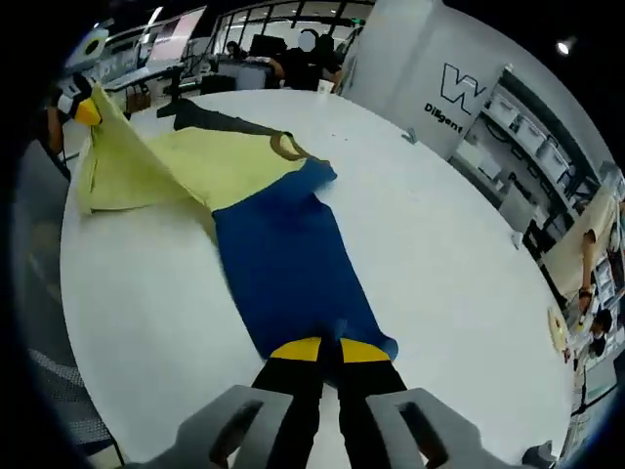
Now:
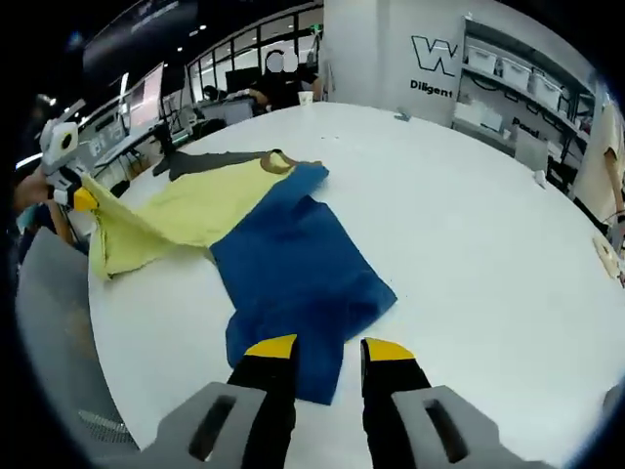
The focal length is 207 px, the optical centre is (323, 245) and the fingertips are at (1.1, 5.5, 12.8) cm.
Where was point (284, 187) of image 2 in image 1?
[295, 178]
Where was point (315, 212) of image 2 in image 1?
[319, 212]
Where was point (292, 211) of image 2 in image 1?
[297, 204]
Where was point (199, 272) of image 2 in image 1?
[190, 235]
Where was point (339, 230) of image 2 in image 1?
[337, 238]
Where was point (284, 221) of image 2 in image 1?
[288, 211]
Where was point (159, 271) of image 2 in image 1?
[146, 219]
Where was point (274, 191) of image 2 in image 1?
[286, 179]
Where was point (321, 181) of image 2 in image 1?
[328, 182]
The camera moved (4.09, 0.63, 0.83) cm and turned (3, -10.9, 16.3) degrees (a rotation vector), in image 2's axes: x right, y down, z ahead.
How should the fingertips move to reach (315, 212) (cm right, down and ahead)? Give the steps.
In image 1: (319, 212)
Lens distortion: small
Without the rotation = (319, 212) rotated by (-3, 10.9, -16.3) degrees = (350, 219)
Disparity in x = 350 - 315 = 35 px
Pixels from centre = 350 - 323 = 27 px
Depth = (focal length · move right - pixels from centre · move ahead) / disparity = (207 · 4.09 - 27 · 0.83) / 35 = (846.63 - 22.41) / 35 = 824.22 / 35 = 23.5 cm
Right of the camera = (x - centre x) · depth / focal length = (315 - 323) · 23.5 / 207 = -0.9 cm
Down from the camera = (y - centre y) · depth / focal length = (212 - 245) · 23.5 / 207 = -3.7 cm
From the fingertips = (right, down, depth) - fingertips = (-0.9, -3.7, 23.5) - (1.1, 5.5, 12.8) = (-2.0, -9.2, 10.7) cm
Between the fingers? no
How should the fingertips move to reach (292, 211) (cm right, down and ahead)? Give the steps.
In image 1: (297, 204)
Lens distortion: small
Without the rotation = (297, 204) rotated by (-3, 10.9, -16.3) degrees = (327, 219)
Disparity in x = 327 - 292 = 35 px
Pixels from centre = 327 - 323 = 4 px
Depth = (focal length · move right - pixels from centre · move ahead) / disparity = (207 · 4.09 - 4 · 0.83) / 35 = (846.63 - 3.32) / 35 = 843.31 / 35 = 24.1 cm
Right of the camera = (x - centre x) · depth / focal length = (292 - 323) · 24.1 / 207 = -3.6 cm
Down from the camera = (y - centre y) · depth / focal length = (211 - 245) · 24.1 / 207 = -4.0 cm
From the fingertips = (right, down, depth) - fingertips = (-3.6, -4.0, 24.1) - (1.1, 5.5, 12.8) = (-4.7, -9.5, 11.3) cm
Between the fingers? no
